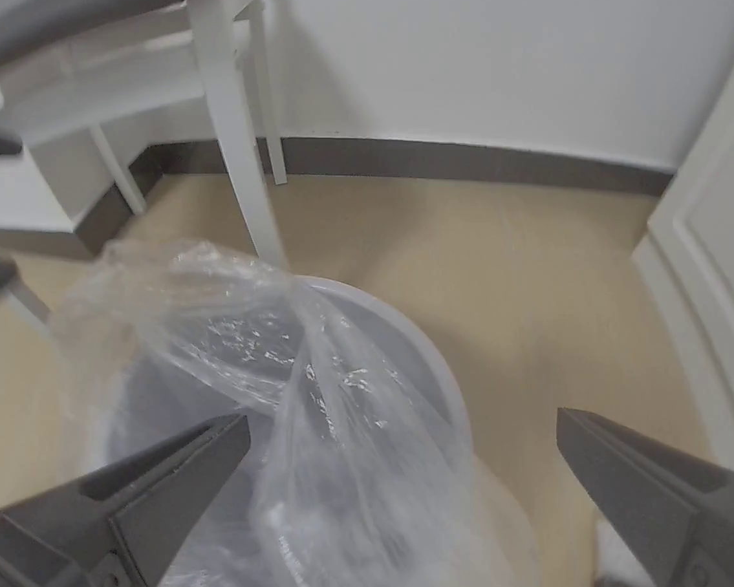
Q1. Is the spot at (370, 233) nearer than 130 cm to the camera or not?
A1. yes

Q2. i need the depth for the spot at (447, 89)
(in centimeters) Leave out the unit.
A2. 53.3

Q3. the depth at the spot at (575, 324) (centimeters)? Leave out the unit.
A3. 47.6

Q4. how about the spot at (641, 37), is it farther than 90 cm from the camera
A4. no

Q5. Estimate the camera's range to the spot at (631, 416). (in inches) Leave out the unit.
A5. 15.0

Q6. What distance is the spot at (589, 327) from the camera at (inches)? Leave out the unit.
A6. 18.5

